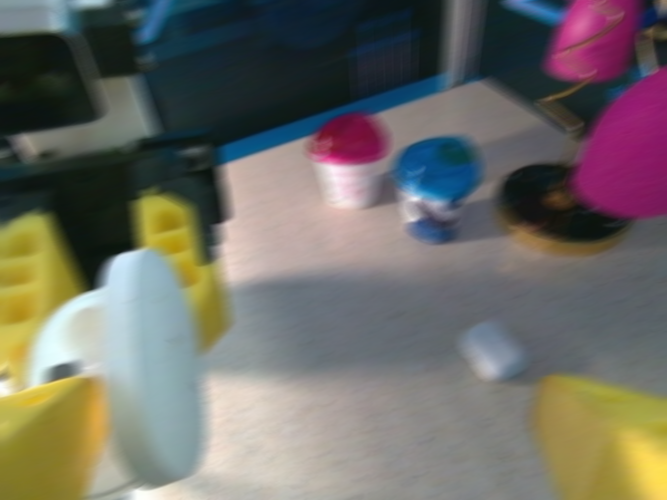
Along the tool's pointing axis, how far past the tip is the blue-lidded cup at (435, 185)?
Approximately 39.5 cm.
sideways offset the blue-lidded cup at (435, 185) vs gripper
13.5 cm to the right.
